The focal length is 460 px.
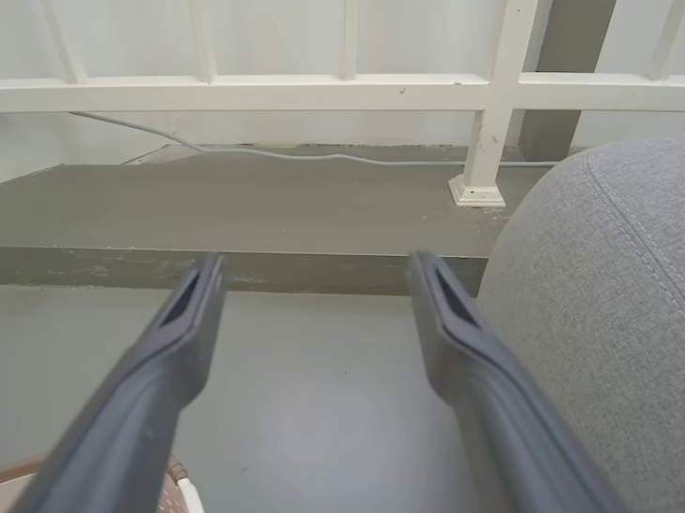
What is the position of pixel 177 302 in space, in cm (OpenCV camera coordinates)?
(-3.3, 0.9, 9.0)

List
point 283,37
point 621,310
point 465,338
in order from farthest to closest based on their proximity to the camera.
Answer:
point 283,37
point 621,310
point 465,338

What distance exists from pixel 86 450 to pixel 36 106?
2.416ft

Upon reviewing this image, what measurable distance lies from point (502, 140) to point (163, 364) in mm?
666

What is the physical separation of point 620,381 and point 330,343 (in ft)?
1.305

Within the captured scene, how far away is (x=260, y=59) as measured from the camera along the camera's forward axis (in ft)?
2.732

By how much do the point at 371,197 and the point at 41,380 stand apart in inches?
20.53

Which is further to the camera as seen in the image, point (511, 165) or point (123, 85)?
point (511, 165)

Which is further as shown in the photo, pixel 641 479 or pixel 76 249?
pixel 76 249

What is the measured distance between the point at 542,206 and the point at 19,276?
0.711 m

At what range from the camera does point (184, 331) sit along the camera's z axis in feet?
0.269

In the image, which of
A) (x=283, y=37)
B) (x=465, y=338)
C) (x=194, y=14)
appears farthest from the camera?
(x=283, y=37)

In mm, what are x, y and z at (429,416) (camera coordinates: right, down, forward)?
(95, 174, 520)

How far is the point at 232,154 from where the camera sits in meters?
0.840

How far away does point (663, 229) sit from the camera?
0.251 metres

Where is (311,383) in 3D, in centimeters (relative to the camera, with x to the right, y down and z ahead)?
(-3.7, 15.0, 54.8)

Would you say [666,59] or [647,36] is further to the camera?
[647,36]

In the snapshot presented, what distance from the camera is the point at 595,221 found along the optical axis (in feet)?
0.930

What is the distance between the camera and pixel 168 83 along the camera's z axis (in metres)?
0.610

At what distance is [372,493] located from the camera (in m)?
0.456

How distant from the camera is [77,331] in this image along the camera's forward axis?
1.967 feet

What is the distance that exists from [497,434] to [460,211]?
2.162 ft

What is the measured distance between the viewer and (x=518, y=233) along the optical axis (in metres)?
0.360
